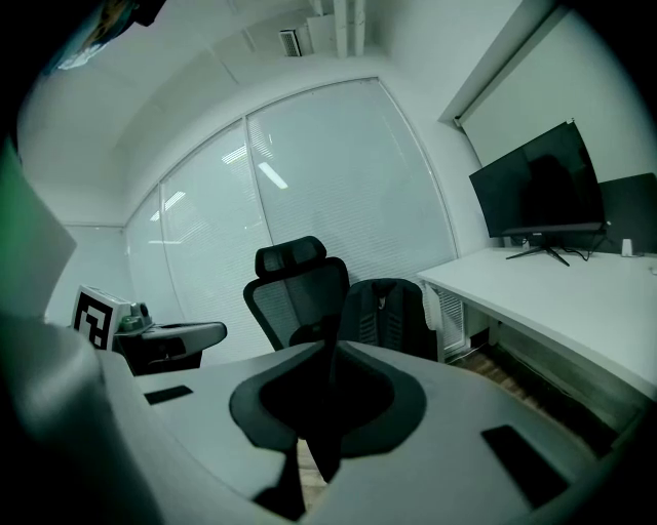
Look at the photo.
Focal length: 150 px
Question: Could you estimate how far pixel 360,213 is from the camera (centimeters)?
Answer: 96 centimeters

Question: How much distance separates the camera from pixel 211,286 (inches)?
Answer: 43 inches

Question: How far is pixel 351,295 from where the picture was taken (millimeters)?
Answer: 623 millimeters

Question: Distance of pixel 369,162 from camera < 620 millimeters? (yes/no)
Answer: no

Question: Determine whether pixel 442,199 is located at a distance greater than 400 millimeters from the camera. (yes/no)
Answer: yes

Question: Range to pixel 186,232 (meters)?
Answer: 1.07 meters

